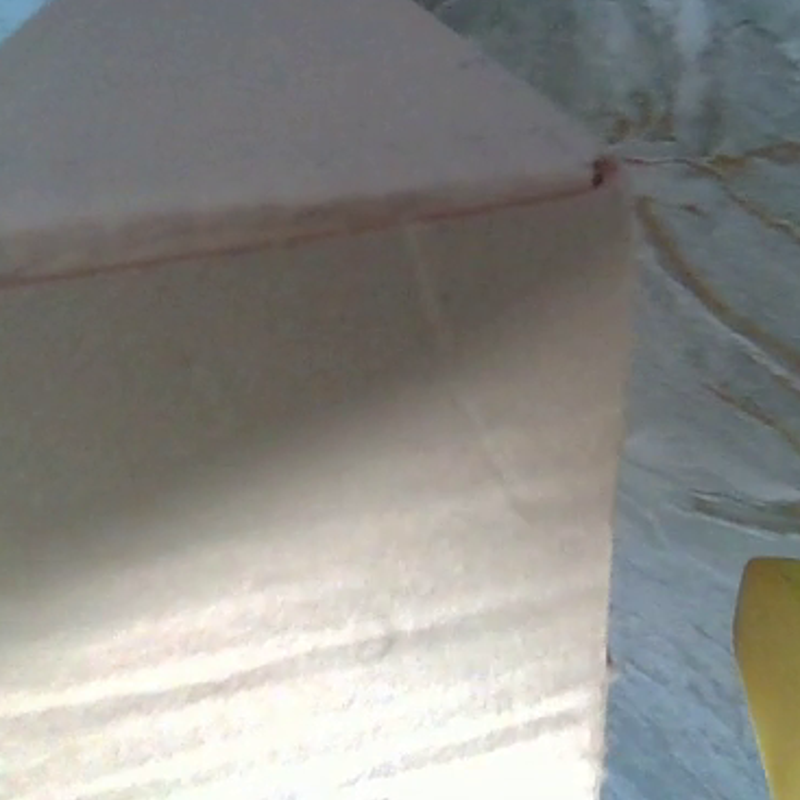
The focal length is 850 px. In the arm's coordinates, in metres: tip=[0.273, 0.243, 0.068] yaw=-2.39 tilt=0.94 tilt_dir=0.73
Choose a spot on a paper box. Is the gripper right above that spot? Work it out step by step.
Paper box: at (208, 373)
Spot straight below the gripper: (751, 428)
Error right in the image ~ 0.013 m, ignoring height (the point only appears left of the landing spot because of the viewpoint)
Error up in the image ~ 0.045 m
Image right, in the arm's axes = (cos(yaw), sin(yaw)) = (cos(-2.39), sin(-2.39)) = (-0.731, -0.683)
Image up, in the arm's axes = (-sin(yaw), cos(yaw)) = (0.683, -0.731)
Move = error right * image right + error up * image up = 0.013 * (-0.731, -0.683) + 0.045 * (0.683, -0.731) = (0.021, -0.042) m
Goal = tip + move = (0.273, 0.243) + (0.021, -0.042) = (0.294, 0.201) m
Length of the move = sqrt(0.021**2 + (-0.042)**2) = 0.047 m
Lined up (within 0.02 m)? 0.047 >= 0.02, so no
